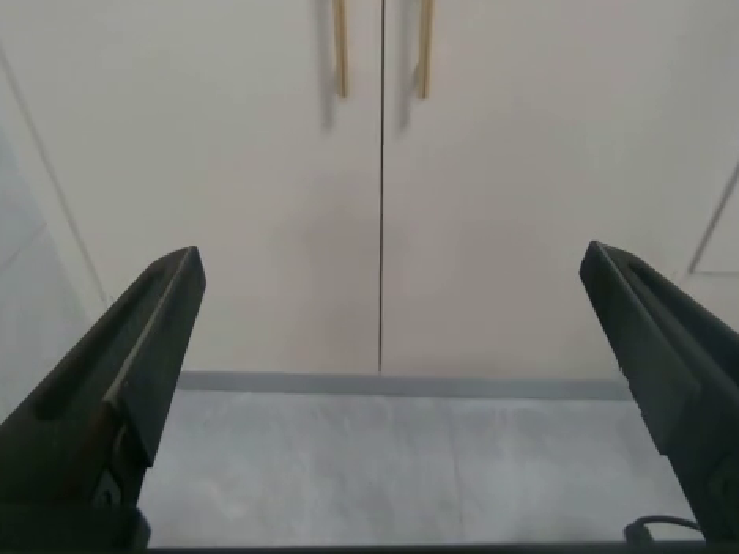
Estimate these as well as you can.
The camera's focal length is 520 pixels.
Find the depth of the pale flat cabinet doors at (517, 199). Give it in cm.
61.9 cm.
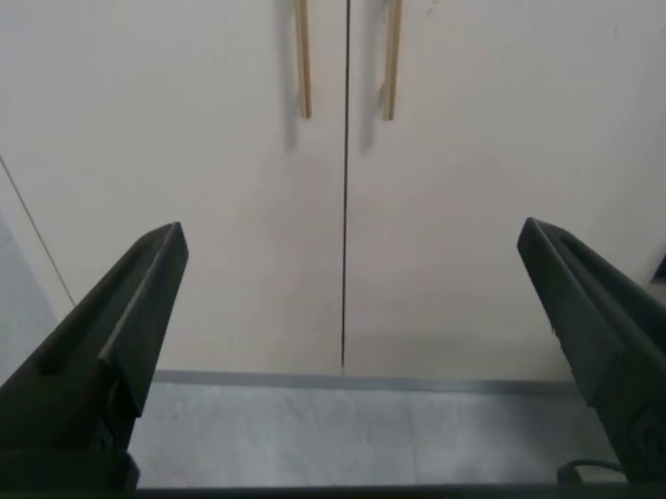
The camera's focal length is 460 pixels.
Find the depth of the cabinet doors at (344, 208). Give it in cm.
54.3 cm.
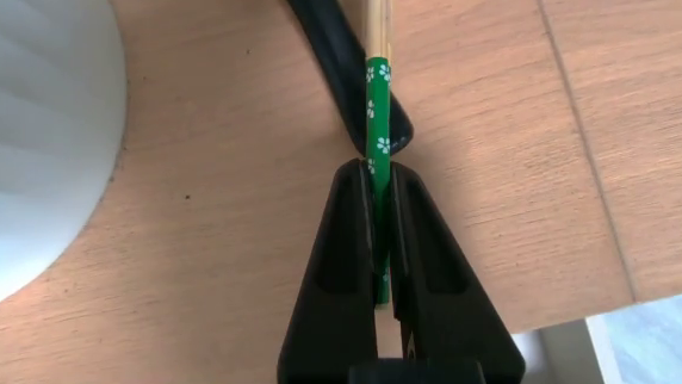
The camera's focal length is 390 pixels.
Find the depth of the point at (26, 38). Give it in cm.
12.2 cm.
